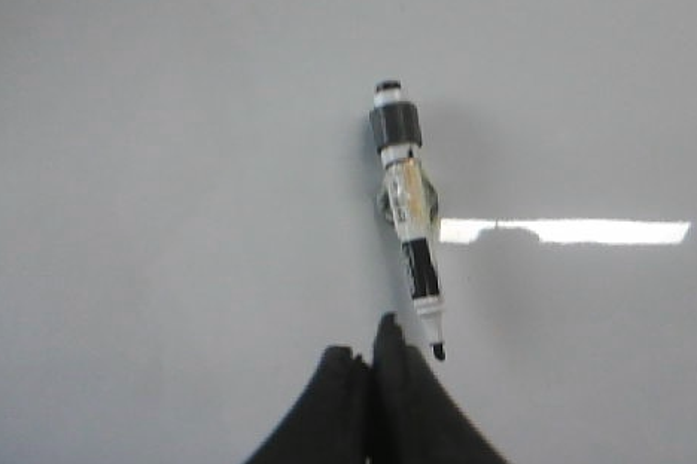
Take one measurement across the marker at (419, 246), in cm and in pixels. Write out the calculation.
Real size ≈ 13.9 cm
Edges: (382, 82), (445, 359)
Apparent size = √((445 − 382)² + (359 − 82)²) = 284 px
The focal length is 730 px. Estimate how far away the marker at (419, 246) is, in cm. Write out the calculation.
Distance from the camera = focal length × real size ÷ apparent size = 730 × 13.9 ÷ 284 = 35.7 cm
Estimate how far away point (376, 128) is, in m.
0.348
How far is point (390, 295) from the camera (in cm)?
36.6
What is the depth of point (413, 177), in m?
0.343
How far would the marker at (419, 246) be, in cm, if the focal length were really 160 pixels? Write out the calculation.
Distance from the camera = focal length × real size ÷ apparent size = 160 × 13.9 ÷ 284 = 7.8 cm
